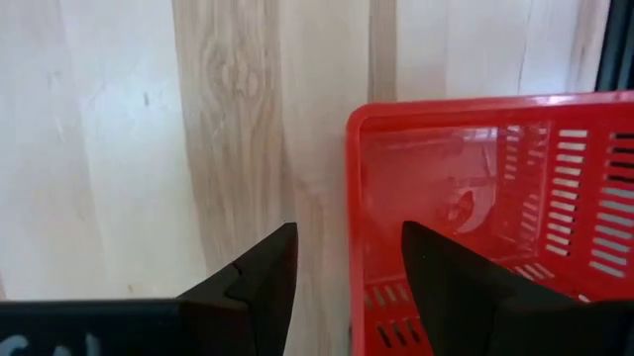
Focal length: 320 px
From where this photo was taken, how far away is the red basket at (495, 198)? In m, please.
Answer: 0.194 metres.
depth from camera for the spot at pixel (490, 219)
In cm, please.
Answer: 19.6 centimetres.
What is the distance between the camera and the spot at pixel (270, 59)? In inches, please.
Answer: 6.1 inches.
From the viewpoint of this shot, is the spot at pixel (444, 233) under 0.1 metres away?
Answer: No.
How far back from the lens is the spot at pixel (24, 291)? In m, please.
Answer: 0.154 metres.
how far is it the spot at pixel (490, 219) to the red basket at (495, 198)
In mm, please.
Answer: 13 millimetres.
